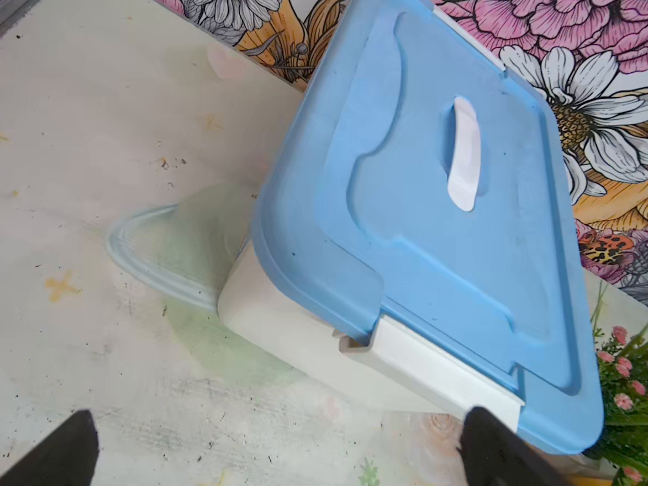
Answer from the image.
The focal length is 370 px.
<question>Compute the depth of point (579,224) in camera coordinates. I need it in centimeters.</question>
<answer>around 66.8 centimeters</answer>
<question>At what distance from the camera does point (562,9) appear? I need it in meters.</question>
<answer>around 0.416 meters</answer>
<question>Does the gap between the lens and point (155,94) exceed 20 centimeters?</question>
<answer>yep</answer>
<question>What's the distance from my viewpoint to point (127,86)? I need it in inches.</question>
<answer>around 13.8 inches</answer>
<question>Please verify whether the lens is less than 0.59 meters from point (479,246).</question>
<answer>yep</answer>
